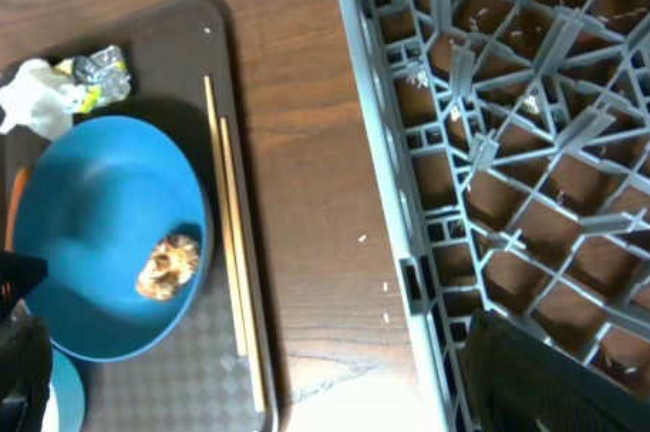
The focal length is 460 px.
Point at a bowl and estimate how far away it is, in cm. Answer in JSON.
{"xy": [113, 193], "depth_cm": 43.6}
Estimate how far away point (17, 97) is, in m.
0.476
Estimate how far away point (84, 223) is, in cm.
44.5
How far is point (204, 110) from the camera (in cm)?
41.3
